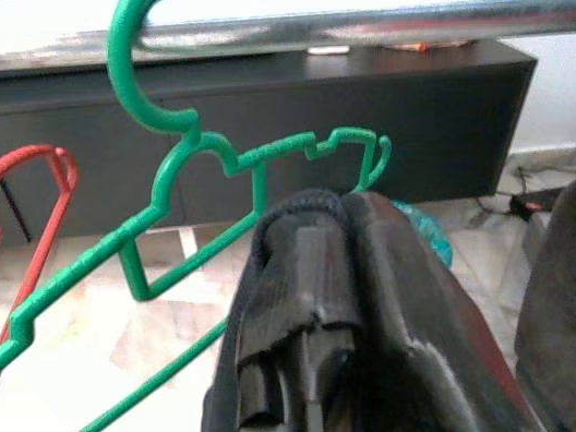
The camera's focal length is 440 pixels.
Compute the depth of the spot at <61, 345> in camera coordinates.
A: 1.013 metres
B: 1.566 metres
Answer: A
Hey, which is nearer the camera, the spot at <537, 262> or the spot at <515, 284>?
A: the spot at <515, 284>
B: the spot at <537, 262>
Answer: B
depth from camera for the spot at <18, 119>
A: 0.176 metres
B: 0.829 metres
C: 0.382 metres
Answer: B
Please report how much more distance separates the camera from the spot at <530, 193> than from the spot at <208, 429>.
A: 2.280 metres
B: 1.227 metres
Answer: B
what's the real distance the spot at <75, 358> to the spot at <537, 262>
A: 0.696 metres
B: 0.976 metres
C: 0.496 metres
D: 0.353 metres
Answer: B
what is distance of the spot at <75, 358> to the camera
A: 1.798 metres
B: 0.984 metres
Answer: B
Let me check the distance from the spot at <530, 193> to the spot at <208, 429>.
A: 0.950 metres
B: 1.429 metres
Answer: B
